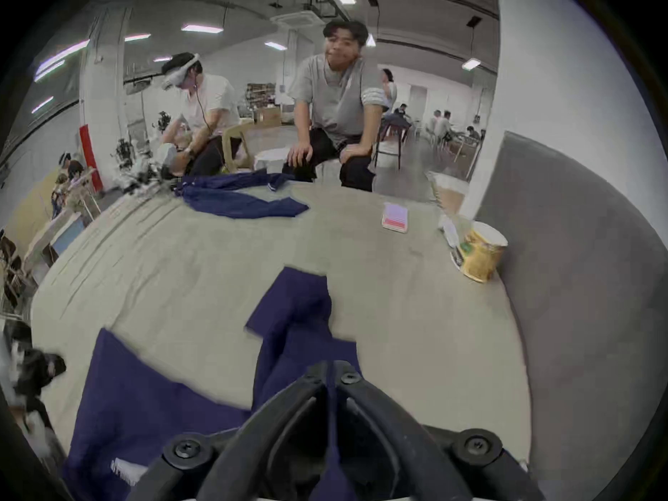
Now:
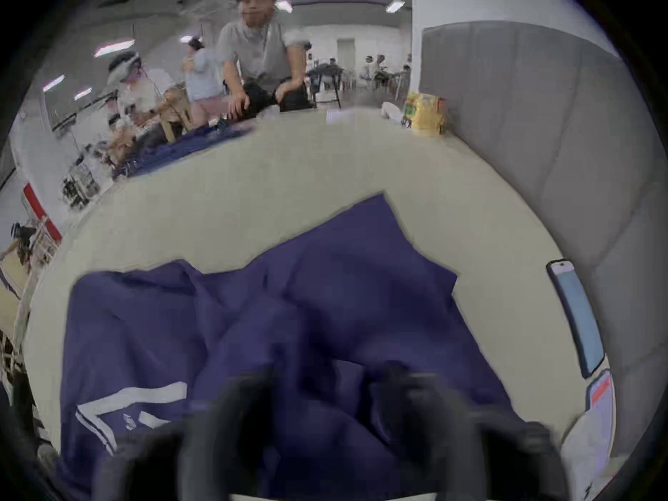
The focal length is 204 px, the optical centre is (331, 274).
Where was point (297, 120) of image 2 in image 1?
[353, 215]
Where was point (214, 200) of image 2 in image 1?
[245, 344]
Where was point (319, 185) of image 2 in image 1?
hidden
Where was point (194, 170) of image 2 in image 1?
[231, 259]
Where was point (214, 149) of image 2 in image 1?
[258, 227]
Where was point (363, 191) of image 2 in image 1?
hidden
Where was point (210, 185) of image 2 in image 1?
[243, 312]
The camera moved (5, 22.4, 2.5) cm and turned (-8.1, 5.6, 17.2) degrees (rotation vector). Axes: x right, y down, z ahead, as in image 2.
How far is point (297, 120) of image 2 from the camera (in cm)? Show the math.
Match in image 1: (353, 215)
Lens distortion: too large to triangulate
Depth ≈ 50.6 cm
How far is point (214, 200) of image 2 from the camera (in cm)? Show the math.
Match in image 1: (245, 344)
Lens distortion: too large to triangulate
Depth ≈ 26.8 cm
